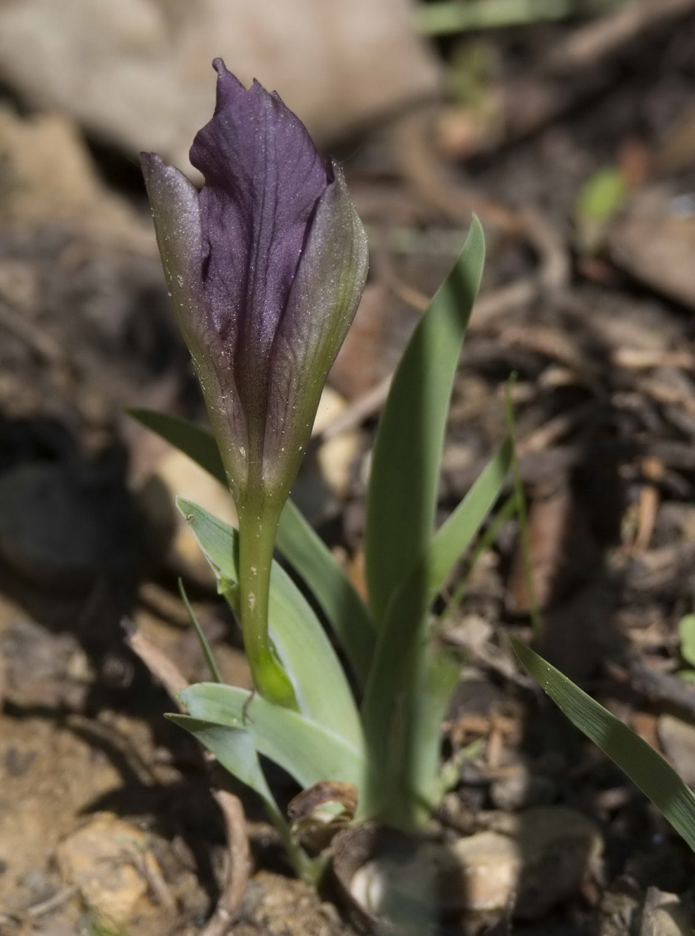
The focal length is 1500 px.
How long would a straight line from the rock near [526, 862] to the veined petal near [252, 227] be?
About 9.1 cm.
Which of the veined petal near [252, 227] and the rock near [526, 862] is the camera farther from?
The rock.
I'd like to know the width of the green leaf near [418, 432].
About 0.8 cm.
longest dimension the rock near [526, 862]
About 2.1 cm.
What distance separates the green leaf near [418, 432] from the camera?
About 18.4 cm.
